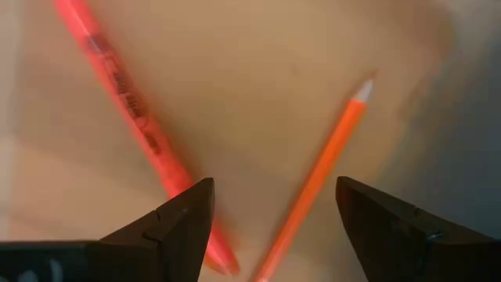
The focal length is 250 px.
Sweeping sideways from the photo's centre, which direction gets you to the edge without ever passing the red pen located at x=124, y=99, right or left?
1. left 2. right
2
If you average the pixel positions of the red pen located at x=124, y=99 and the orange pencil located at x=322, y=169, is the result to the left or right of the orange pencil located at x=322, y=169?
1. right 2. left
2
If the robot must leave behind whichever item appears nearer the top of the photo, which of the orange pencil located at x=322, y=169 or the red pen located at x=124, y=99 does it take?
1. the red pen 2. the orange pencil
2
